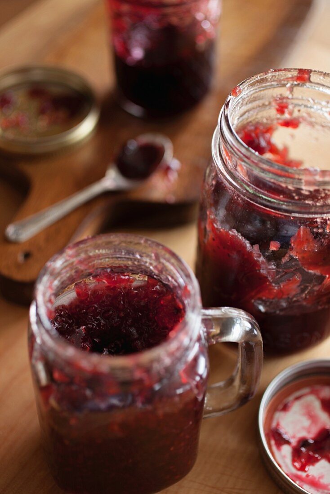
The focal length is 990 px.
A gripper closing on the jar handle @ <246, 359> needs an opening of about 1.1 in.
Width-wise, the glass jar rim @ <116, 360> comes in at 2.8 in.
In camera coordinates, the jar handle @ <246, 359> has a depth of 18.6 in.
